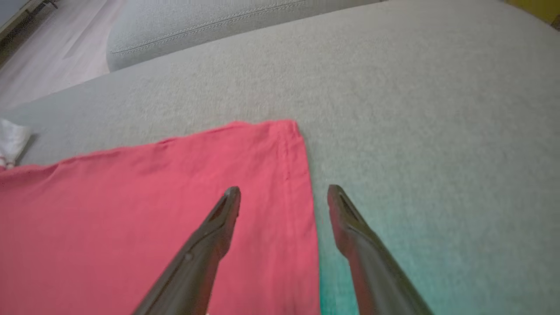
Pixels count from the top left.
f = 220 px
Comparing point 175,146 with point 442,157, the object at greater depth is point 175,146.
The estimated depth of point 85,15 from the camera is 62.8 inches.
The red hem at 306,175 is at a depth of 5.4 inches.
